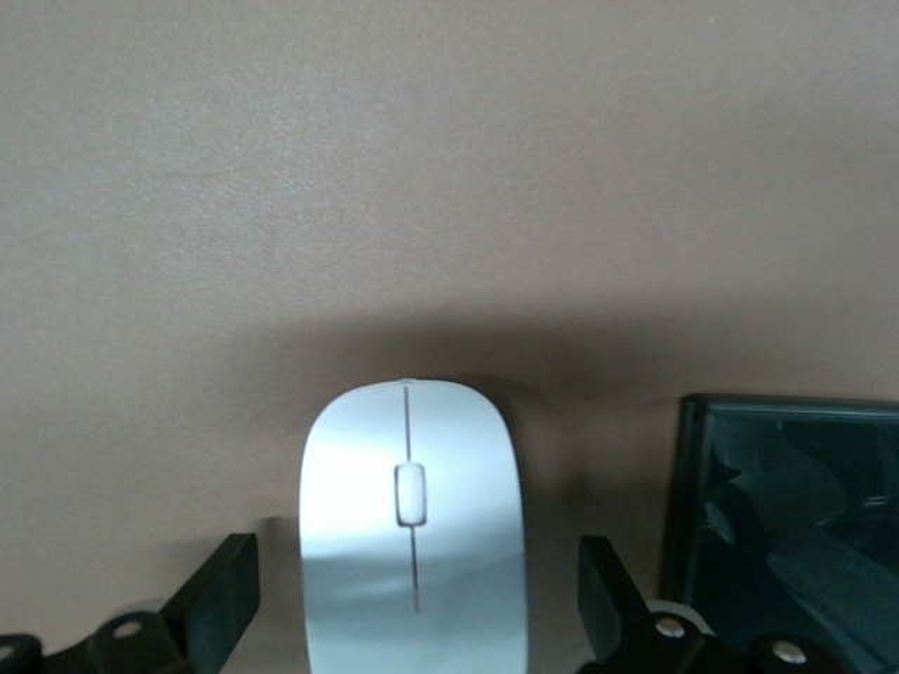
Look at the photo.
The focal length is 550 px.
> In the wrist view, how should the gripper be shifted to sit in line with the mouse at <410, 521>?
Left 0.0 centimeters; up 2.0 centimeters
